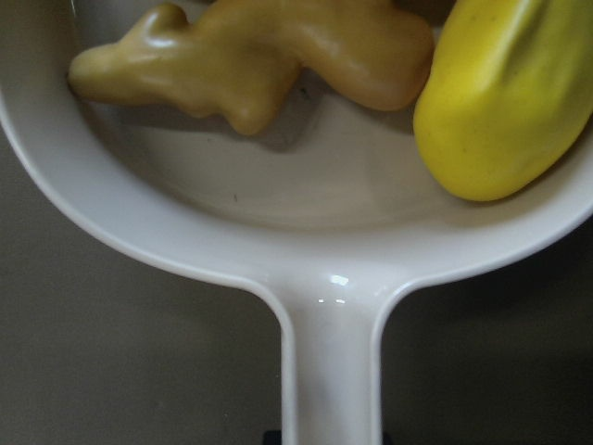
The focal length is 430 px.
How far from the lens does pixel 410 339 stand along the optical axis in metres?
0.195

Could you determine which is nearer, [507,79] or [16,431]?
[507,79]

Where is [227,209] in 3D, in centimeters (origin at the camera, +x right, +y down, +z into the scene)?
(-2.9, -0.6, 17.7)

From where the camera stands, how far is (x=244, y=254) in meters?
0.155

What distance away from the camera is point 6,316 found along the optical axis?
189 millimetres

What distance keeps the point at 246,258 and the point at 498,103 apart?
0.098 m

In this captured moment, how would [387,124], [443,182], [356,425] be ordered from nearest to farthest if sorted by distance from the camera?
[356,425], [443,182], [387,124]

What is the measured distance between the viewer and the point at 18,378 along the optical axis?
0.193 m

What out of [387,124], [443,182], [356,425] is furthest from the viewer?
[387,124]

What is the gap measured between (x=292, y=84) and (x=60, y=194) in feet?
0.304

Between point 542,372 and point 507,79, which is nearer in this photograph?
point 507,79

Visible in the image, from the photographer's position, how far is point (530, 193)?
0.154 metres

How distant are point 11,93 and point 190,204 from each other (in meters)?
0.070

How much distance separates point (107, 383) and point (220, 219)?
0.094 meters

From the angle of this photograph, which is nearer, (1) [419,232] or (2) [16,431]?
(1) [419,232]

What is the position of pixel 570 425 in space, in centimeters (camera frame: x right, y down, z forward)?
(12.9, 9.5, 20.3)

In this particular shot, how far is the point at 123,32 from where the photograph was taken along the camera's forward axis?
17.2 centimetres

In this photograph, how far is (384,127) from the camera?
182mm

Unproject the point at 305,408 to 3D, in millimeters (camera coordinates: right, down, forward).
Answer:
(3, 57, 135)

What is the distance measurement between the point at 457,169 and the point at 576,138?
4.6 centimetres

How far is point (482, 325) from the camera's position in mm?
195

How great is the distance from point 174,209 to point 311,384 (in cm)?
8.4

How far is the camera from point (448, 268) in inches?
5.69
